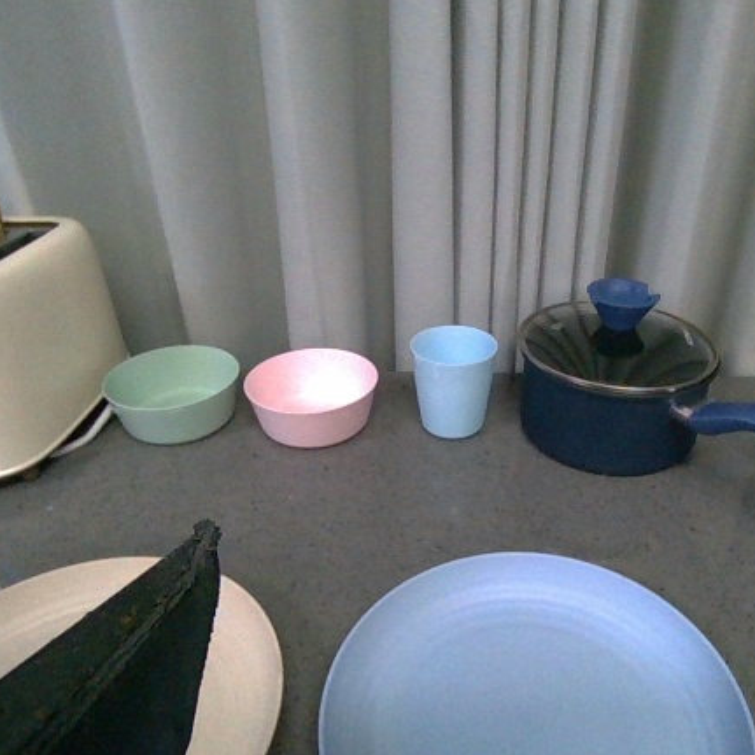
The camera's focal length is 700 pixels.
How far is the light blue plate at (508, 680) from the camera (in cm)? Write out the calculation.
Physical size ≈ 22.0 cm
Edge pixels: (328, 682), (734, 682)
Size in pixels = 734 - 328 = 406 px
Distance from the camera = focal length × physical size / size in pixels = 700 × 22.0 / 406 = 37.9 cm
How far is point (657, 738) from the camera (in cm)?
36.7
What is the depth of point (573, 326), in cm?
61.3
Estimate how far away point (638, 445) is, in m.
0.556
